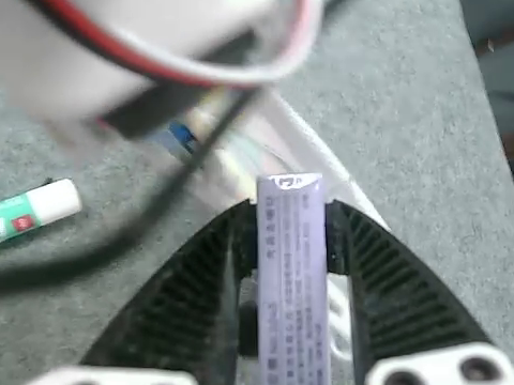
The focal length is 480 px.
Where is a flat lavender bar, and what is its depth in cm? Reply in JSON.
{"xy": [290, 308], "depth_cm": 12.3}
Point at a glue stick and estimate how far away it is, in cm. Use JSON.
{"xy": [20, 214], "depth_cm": 24.9}
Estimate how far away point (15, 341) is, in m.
0.241
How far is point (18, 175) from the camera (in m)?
0.256
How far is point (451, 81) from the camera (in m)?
0.459
